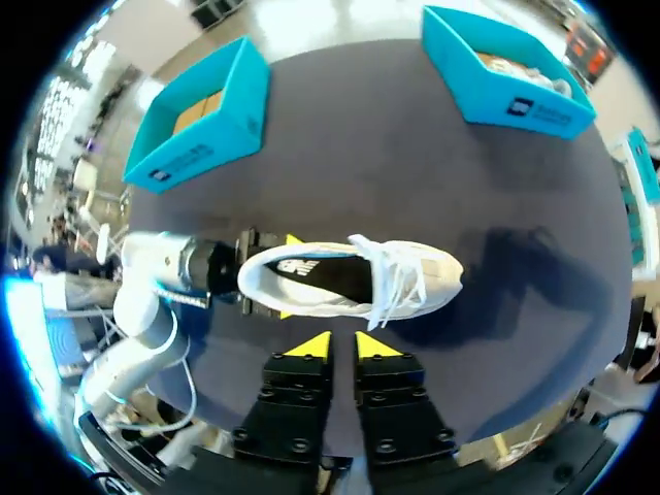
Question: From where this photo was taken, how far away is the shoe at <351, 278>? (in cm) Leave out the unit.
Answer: 28.6

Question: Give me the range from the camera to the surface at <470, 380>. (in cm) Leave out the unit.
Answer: 28.1

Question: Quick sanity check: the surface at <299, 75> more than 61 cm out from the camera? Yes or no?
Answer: No

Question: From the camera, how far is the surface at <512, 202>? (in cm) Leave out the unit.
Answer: 29.1

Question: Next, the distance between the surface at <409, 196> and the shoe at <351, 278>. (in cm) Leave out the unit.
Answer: 16.0

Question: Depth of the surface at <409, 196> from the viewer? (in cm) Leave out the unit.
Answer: 32.3

